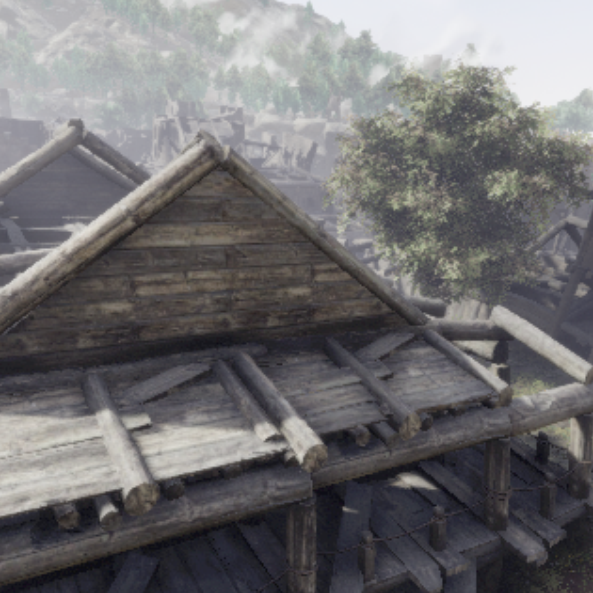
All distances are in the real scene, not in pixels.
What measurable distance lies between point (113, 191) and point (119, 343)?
1433 cm

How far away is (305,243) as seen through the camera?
9918 mm

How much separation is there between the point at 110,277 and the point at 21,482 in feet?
10.1

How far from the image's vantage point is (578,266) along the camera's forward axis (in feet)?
78.4

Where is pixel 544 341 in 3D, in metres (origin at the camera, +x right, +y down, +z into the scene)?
(4.96, 0.96, 12.00)

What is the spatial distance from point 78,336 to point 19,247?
8745 mm

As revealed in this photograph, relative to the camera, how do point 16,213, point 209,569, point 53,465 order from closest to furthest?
point 53,465
point 209,569
point 16,213

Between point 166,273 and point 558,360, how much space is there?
25.3ft

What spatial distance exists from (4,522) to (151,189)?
5.18 metres

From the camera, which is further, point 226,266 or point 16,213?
point 16,213

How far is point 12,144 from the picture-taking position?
141ft

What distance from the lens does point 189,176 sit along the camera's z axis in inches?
338

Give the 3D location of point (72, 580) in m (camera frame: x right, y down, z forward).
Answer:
(-3.35, 4.26, 8.57)

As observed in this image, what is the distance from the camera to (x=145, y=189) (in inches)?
331

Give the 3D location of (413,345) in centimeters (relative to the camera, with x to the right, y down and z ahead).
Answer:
(218, 97, 1123)

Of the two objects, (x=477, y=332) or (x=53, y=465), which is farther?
(x=477, y=332)

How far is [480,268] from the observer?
21475 mm

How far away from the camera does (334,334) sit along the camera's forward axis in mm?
10697

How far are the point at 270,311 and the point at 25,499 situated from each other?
478 cm

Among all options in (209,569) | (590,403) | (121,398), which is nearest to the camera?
(121,398)

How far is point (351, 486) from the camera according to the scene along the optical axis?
11.1 m

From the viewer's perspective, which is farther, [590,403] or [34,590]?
[590,403]

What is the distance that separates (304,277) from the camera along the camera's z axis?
33.1ft
